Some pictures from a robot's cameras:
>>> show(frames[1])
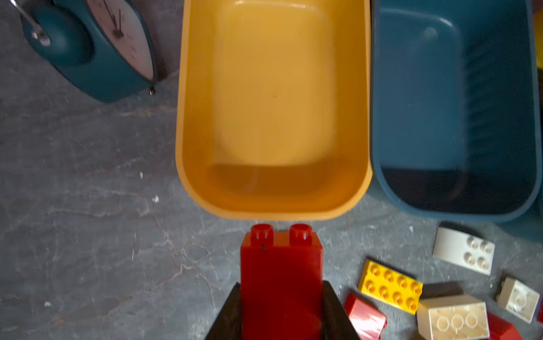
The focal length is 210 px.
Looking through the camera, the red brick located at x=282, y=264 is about 0.08 m away.
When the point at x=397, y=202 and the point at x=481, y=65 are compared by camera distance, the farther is the point at x=481, y=65.
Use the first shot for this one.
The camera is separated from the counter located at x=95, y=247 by 0.22 m.
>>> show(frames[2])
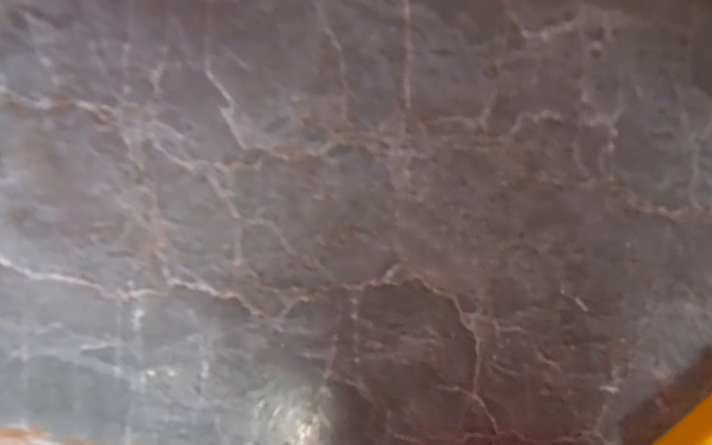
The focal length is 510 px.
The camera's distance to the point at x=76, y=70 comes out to 0.10 m.
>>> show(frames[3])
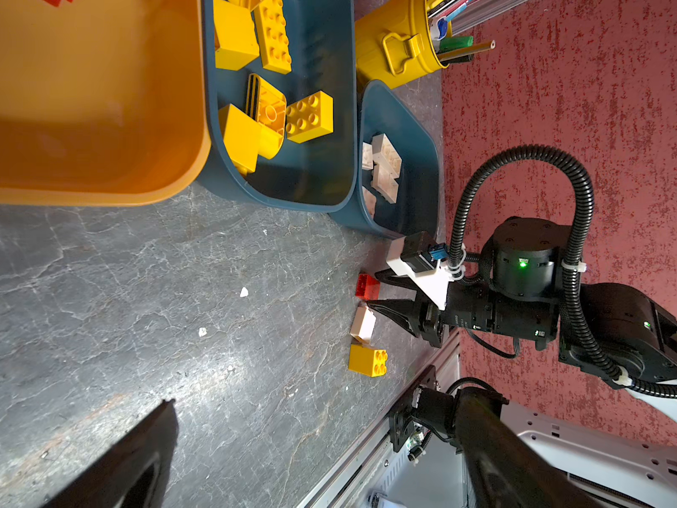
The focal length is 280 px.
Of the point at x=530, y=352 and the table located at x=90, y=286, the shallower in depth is the table located at x=90, y=286.
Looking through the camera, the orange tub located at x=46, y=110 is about 0.15 m away.
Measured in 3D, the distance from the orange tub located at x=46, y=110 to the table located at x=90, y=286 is 0.10 m.
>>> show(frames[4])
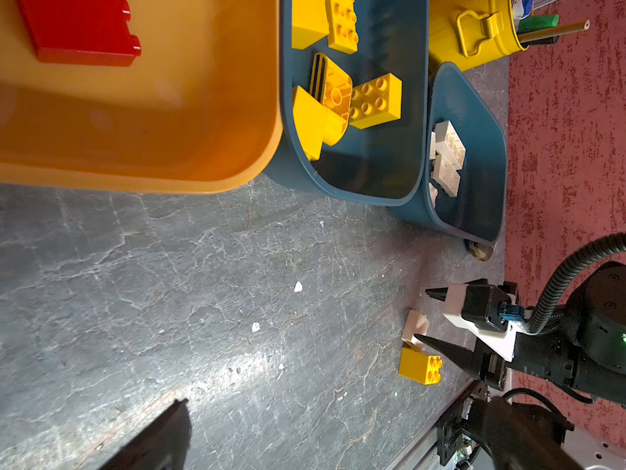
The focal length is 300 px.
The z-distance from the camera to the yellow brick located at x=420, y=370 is 0.35 m.
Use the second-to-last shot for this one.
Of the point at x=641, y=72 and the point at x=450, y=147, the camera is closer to the point at x=641, y=72.
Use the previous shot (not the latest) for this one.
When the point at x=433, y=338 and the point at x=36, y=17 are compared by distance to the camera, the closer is the point at x=36, y=17.
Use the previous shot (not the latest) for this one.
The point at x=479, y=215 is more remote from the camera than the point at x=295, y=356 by 0.44 m.
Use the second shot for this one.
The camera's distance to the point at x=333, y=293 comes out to 0.09 m.
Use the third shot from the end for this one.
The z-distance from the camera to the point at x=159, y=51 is 0.09 m.
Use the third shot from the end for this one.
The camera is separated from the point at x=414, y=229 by 0.09 m.
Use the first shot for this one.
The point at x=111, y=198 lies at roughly 0.23 m from the camera.
